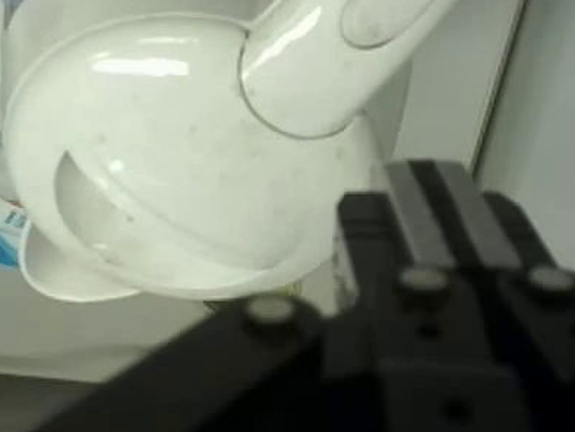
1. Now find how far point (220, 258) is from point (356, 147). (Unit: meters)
about 0.051 m
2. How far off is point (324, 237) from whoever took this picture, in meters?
about 0.315 m
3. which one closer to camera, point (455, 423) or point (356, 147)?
point (455, 423)
